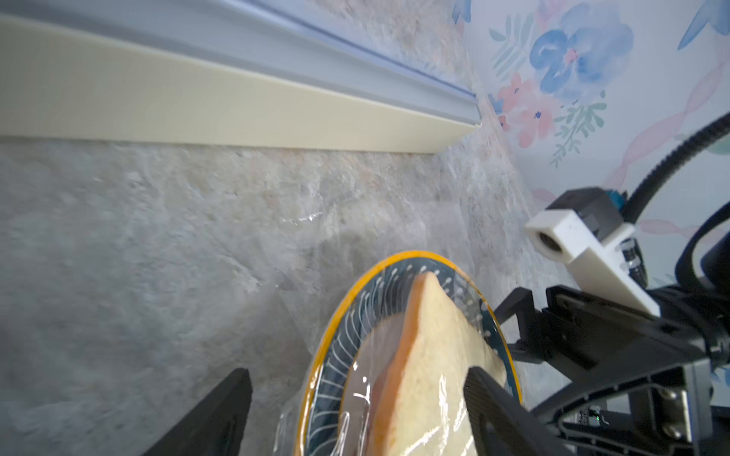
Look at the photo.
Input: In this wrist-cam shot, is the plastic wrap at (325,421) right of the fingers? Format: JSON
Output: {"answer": false}
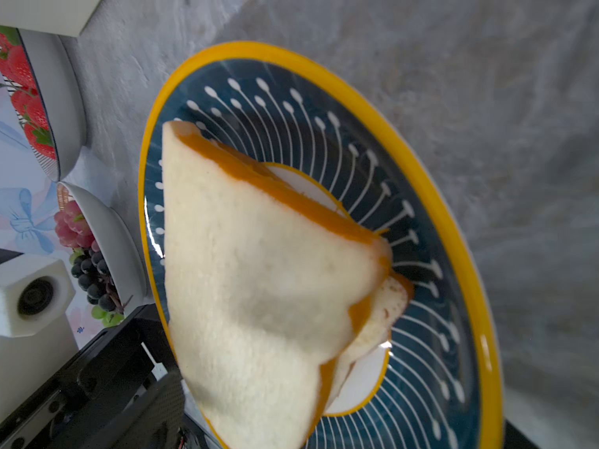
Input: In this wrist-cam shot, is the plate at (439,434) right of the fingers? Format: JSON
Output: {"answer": true}
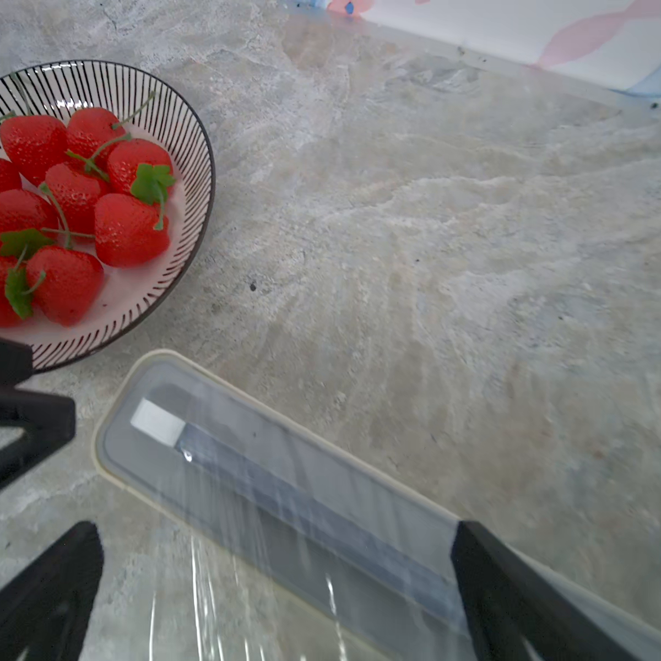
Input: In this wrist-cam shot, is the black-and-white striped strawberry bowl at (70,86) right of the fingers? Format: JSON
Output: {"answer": false}
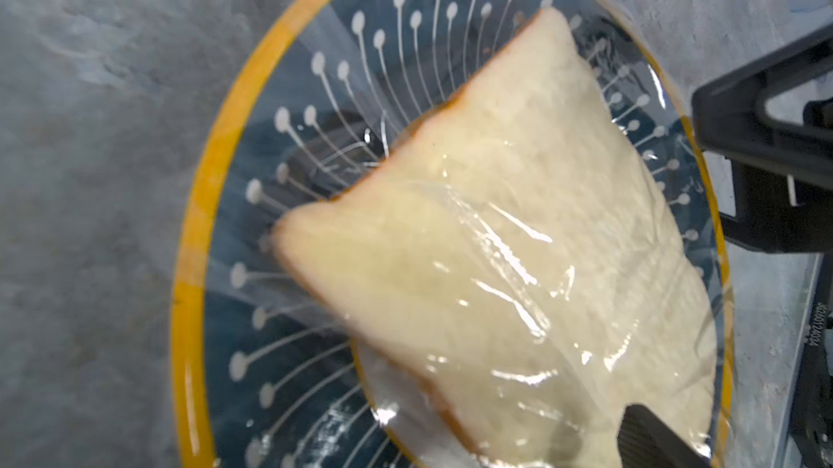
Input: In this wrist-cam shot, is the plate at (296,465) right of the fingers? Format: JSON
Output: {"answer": false}
